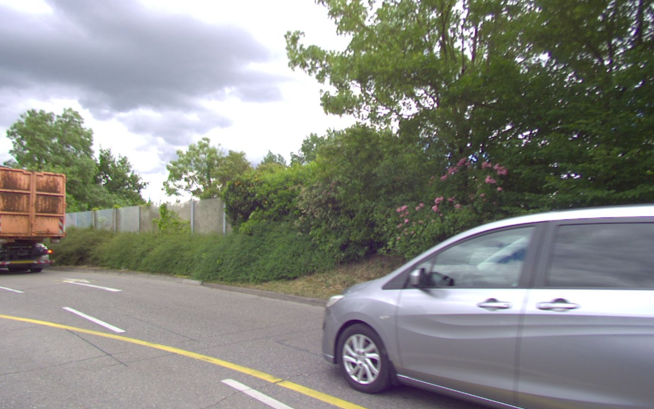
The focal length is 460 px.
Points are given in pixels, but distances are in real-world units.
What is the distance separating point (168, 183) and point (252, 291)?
8.73 metres

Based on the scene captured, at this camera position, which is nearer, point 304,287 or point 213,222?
point 304,287

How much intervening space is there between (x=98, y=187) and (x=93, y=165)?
5665 mm

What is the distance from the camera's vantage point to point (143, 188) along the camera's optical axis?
51.3 meters

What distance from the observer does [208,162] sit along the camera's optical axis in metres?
18.0

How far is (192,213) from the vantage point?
55.2 feet

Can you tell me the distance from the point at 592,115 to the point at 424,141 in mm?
3498

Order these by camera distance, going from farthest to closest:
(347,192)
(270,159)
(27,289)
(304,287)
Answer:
(270,159) → (27,289) → (304,287) → (347,192)

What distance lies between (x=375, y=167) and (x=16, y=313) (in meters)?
8.33

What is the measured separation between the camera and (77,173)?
4235 centimetres

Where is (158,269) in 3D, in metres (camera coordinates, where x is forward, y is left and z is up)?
(14.80, 5.54, -2.10)

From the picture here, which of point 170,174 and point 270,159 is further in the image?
point 270,159

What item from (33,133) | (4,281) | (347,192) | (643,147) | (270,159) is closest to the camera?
(643,147)

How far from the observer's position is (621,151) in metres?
7.34

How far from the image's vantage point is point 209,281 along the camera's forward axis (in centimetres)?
1257

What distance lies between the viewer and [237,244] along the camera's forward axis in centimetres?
1236

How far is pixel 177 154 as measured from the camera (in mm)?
18323

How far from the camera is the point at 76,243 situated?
19.4 metres

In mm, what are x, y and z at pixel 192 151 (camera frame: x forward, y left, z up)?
(17470, 5136, 1982)

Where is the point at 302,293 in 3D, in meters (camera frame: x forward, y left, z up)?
(10.06, 0.54, -1.93)

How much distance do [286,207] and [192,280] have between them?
361 cm

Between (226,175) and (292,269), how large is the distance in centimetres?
589
